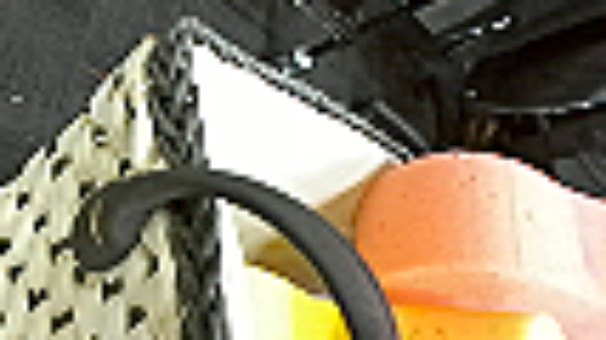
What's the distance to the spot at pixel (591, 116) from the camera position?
1035 mm
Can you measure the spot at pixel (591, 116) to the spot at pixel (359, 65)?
630 mm
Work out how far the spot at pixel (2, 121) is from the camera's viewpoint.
699 mm
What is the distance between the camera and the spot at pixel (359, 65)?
1482 mm
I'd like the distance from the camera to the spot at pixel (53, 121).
760 mm
